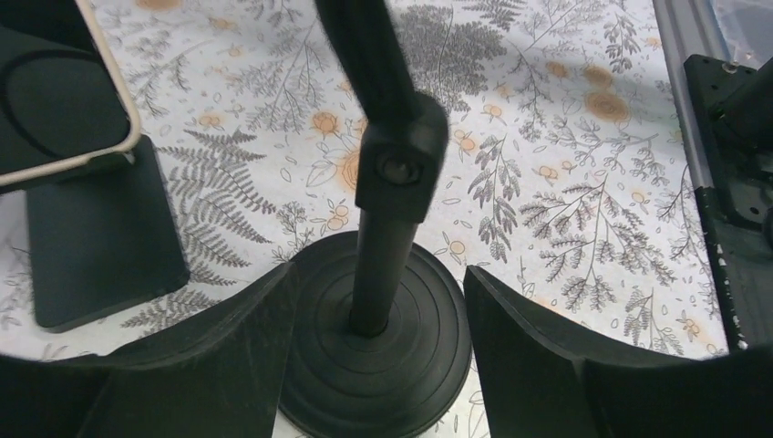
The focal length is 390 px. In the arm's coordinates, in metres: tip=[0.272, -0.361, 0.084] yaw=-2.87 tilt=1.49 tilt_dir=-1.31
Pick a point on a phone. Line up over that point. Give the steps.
Phone: pixel (68, 109)
Where the gripper would land: (373, 316)
Error right in the image ~ -0.133 m
Error up in the image ~ 0.060 m
Image right, in the arm's axes = (cos(yaw), sin(yaw)) = (cos(-2.87), sin(-2.87)) = (-0.963, -0.268)
Image up, in the arm's axes = (-sin(yaw), cos(yaw)) = (0.268, -0.963)
Move = error right * image right + error up * image up = -0.133 * (-0.963, -0.268) + 0.060 * (0.268, -0.963) = (0.144, -0.022) m
New position = tip + move = (0.272, -0.361) + (0.144, -0.022) = (0.416, -0.383) m
Length of the move = sqrt(0.144**2 + (-0.022)**2) = 0.146 m
Lined up already (within 0.02 m)? 0.146 >= 0.02, so no
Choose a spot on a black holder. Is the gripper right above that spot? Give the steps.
Black holder: pixel (731, 109)
Where the gripper would land: (373, 316)
Error right in the image ~ 0.281 m
Error up in the image ~ 0.183 m
Image right, in the arm's axes = (cos(yaw), sin(yaw)) = (cos(-2.87), sin(-2.87)) = (-0.963, -0.268)
Image up, in the arm's axes = (-sin(yaw), cos(yaw)) = (0.268, -0.963)
Move = error right * image right + error up * image up = 0.281 * (-0.963, -0.268) + 0.183 * (0.268, -0.963) = (-0.222, -0.252) m
New position = tip + move = (0.272, -0.361) + (-0.222, -0.252) = (0.050, -0.613) m
Length of the move = sqrt((-0.222)**2 + (-0.252)**2) = 0.336 m
Lined up (within 0.02 m)? 0.336 >= 0.02, so no
